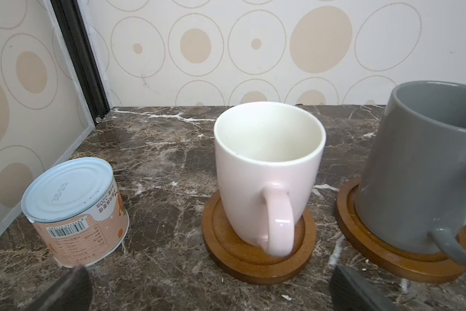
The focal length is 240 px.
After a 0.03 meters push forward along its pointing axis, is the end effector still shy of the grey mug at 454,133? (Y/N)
Y
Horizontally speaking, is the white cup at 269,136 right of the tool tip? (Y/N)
Y
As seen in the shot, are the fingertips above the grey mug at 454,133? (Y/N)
N
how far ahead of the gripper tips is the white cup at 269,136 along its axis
Around 0.135 meters
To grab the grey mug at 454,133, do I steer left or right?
Right
